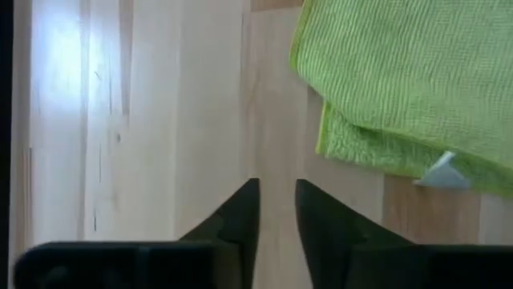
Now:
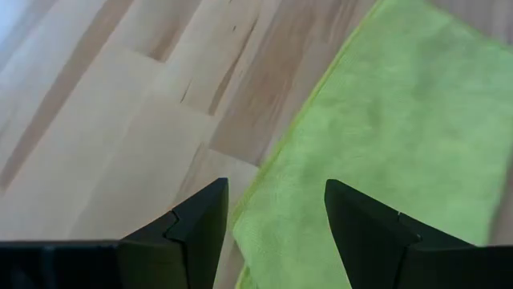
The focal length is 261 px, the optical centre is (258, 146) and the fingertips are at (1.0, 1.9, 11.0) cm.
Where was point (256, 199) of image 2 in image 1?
[313, 24]
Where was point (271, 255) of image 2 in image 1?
[345, 75]
